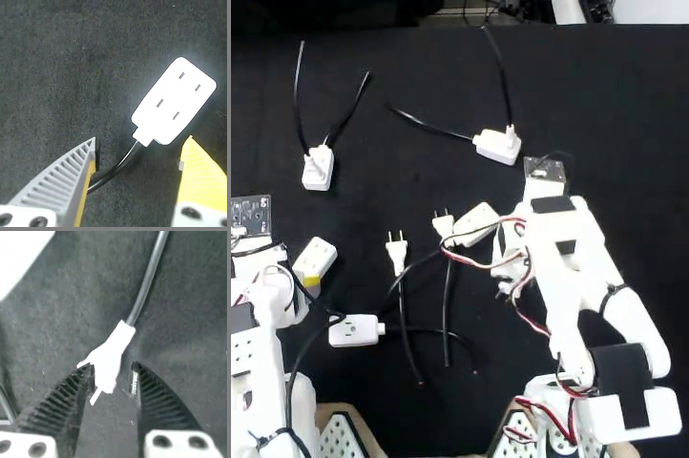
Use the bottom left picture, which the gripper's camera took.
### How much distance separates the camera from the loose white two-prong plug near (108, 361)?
5.0 inches

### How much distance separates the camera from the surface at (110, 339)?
4.9 inches

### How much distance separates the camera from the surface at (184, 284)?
4.3 inches

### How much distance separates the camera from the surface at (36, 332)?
4.9 inches

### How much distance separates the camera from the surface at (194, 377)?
5.4 inches

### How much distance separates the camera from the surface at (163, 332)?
4.8 inches

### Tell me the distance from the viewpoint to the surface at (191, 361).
5.2 inches

